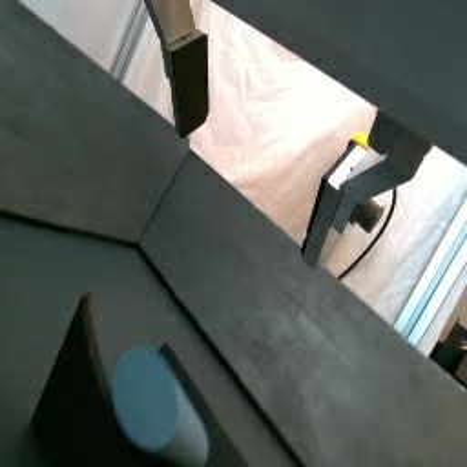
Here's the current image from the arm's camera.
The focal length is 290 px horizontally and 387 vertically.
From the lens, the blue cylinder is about 13.7 cm away.
